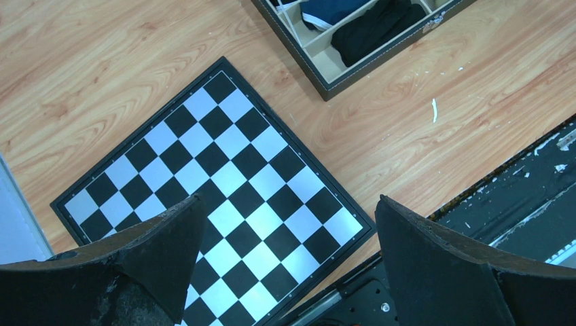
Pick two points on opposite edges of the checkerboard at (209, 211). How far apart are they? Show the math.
Physical size ~ 30.9 cm
Edges: (137, 131), (291, 304)
Size in pixels = sqrt((291 - 137)**2 + (304 - 131)**2) = 232 px
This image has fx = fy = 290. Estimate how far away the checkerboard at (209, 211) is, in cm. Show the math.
Distance = focal length * physical size / size in pixels = 290 * 30.9 / 232 = 38.6 cm
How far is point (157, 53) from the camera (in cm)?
43.9
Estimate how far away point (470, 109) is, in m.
0.401
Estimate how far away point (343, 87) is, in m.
0.397
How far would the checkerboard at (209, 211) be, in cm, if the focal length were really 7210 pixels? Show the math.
Distance = focal length * physical size / size in pixels = 7210 * 30.9 / 232 = 960.3 cm
